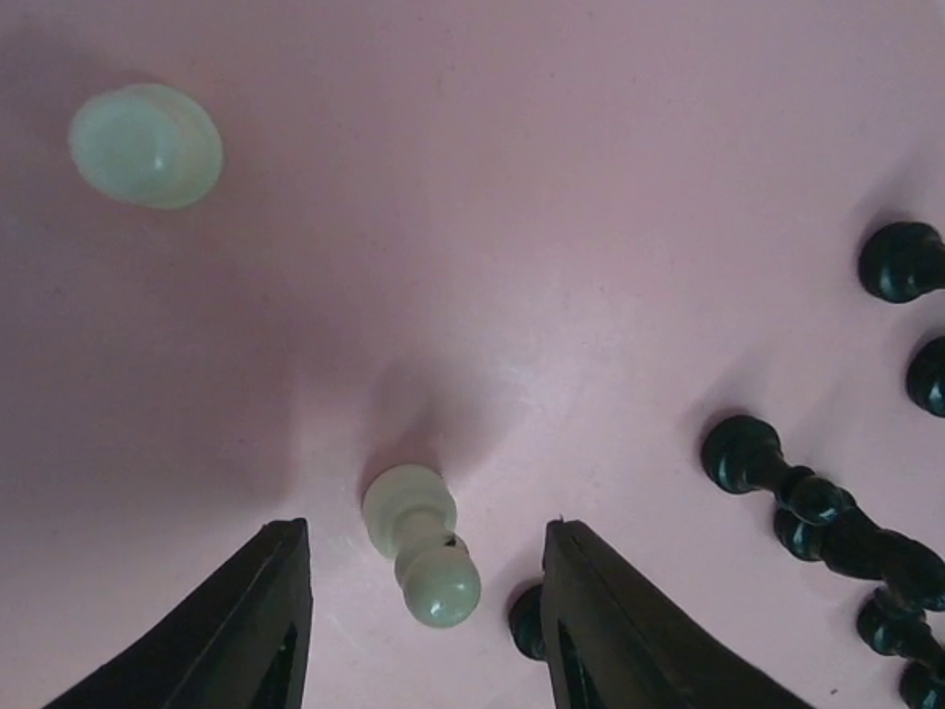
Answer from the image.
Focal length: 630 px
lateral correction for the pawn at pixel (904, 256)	right
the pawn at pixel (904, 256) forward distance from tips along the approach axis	4.0 cm
